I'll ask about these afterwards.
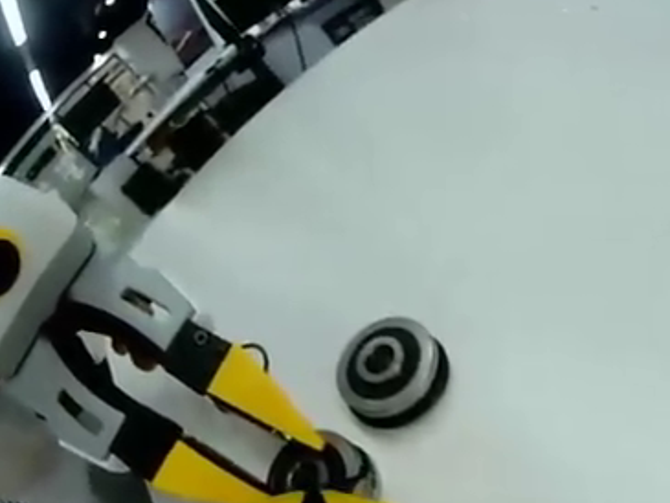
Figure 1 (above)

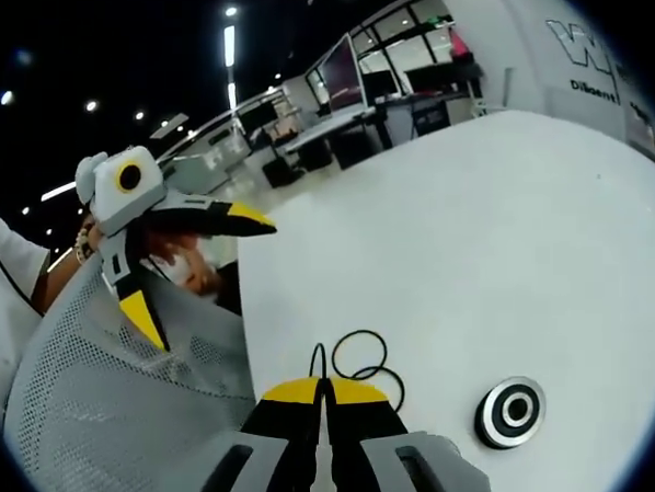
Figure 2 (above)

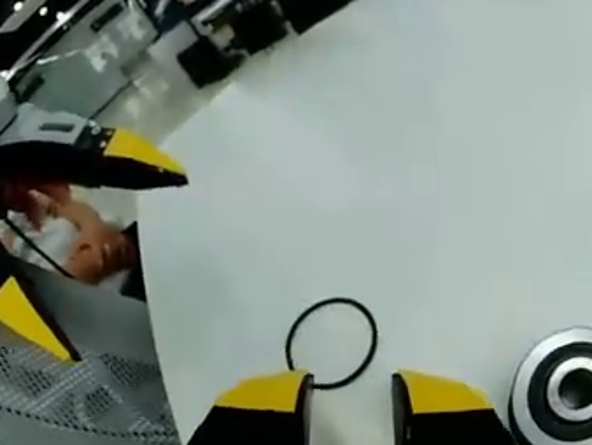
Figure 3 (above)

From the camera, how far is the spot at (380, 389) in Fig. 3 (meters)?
0.130
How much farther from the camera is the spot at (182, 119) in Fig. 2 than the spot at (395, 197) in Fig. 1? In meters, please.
3.265
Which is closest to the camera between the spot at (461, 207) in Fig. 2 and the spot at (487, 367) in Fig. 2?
spot at (487, 367) in Fig. 2
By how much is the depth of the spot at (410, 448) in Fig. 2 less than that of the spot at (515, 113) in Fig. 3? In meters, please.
0.140
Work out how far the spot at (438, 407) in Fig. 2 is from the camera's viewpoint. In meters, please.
0.105
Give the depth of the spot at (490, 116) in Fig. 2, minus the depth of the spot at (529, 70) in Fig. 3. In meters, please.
0.400
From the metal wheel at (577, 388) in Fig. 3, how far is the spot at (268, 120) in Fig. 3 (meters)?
0.318
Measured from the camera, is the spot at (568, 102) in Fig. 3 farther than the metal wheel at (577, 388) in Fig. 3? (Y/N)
Y
